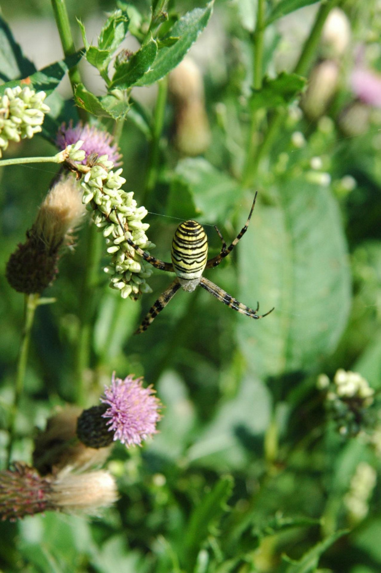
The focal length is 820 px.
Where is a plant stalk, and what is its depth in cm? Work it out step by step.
Position in the image: (21, 367)
Edge pixels: (7, 465), (32, 294)
Size in the image = √((32 - 7)² + (465 - 294)²) = 173 px
Physical size ≈ 4.3 cm
Distance = focal length × physical size / size in the image = 820 × 4.3 / 173 = 20.4 cm
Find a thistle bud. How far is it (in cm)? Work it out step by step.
Position in the image: (47, 239)
Edge pixels: (19, 292), (75, 181)
Size in the image = √((75 - 19)² + (292 - 181)²) = 124 px
Physical size ≈ 2.9 cm
Distance = focal length × physical size / size in the image = 820 × 2.9 / 124 = 19.2 cm
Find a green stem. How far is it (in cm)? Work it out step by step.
Position in the image: (87, 309)
Edge pixels: (78, 404), (94, 225)
Size in the image = √((94 - 78)² + (404 - 225)²) = 180 px
Physical size ≈ 4.9 cm
Distance = focal length × physical size / size in the image = 820 × 4.9 / 180 = 22.3 cm
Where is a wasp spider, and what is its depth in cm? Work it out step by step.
Position in the image: (193, 268)
Edge pixels: (147, 262), (244, 232)
Size in the image = √((244 - 147)² + (262 - 232)²) = 102 px
Physical size ≈ 2.4 cm
Distance = focal length × physical size / size in the image = 820 × 2.4 / 102 = 19.3 cm
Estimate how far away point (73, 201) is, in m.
0.18
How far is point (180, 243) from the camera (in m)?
0.18
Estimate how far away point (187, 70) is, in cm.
28.2
